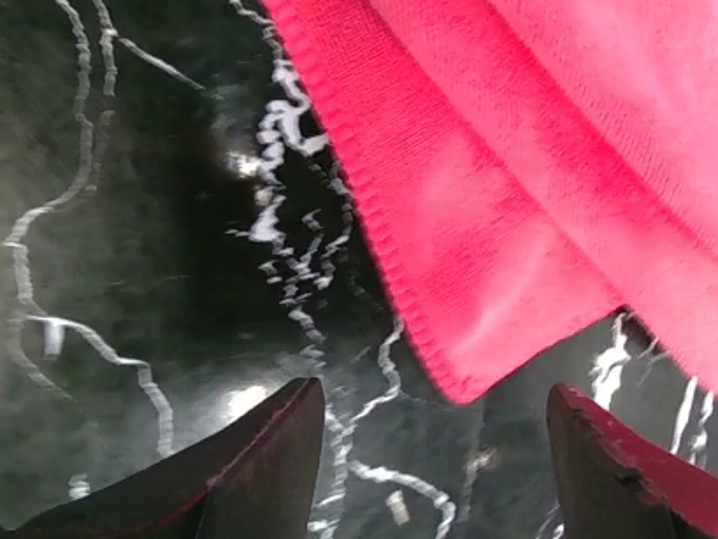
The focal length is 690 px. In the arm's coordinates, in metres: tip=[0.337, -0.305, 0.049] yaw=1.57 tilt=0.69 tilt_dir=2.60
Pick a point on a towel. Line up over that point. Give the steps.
Towel: pixel (590, 104)
Going straight down, the gripper lands at: (379, 351)
Gap right in the picture ≈ 0.045 m
Gap up in the picture ≈ 0.063 m
Picture right, in the arm's axes = (cos(yaw), sin(yaw)) = (cos(1.57), sin(1.57)) = (0.001, 1.000)
Picture up, in the arm's axes = (-sin(yaw), cos(yaw)) = (-1.000, 0.001)
Move = gap right × picture right + gap up × picture up = 0.045 × (0.001, 1.000) + 0.063 × (-1.000, 0.001) = (-0.063, 0.045) m
Goal = tip + move = (0.337, -0.305) + (-0.063, 0.045) = (0.274, -0.260) m
Distance to move = √((-0.063)² + 0.045²) = 0.077 m
Already lined up (within 0.02 m)? 0.077 ≥ 0.02, so no
